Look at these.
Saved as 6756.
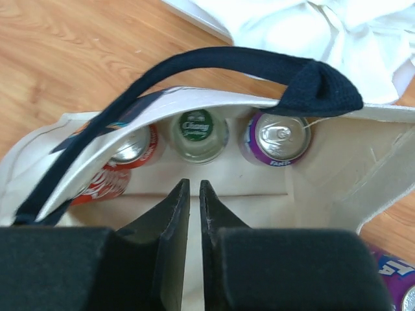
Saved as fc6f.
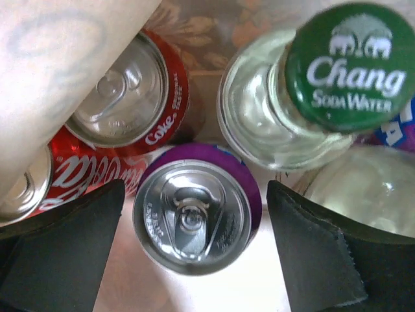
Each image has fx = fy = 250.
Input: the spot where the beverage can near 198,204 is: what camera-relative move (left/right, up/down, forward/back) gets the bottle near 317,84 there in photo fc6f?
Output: 27 mm to the left, then 37 mm down, then 60 mm forward.
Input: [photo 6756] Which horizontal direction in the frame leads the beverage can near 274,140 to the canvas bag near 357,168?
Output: Right.
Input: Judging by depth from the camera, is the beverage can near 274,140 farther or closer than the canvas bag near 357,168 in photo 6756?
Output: Farther.
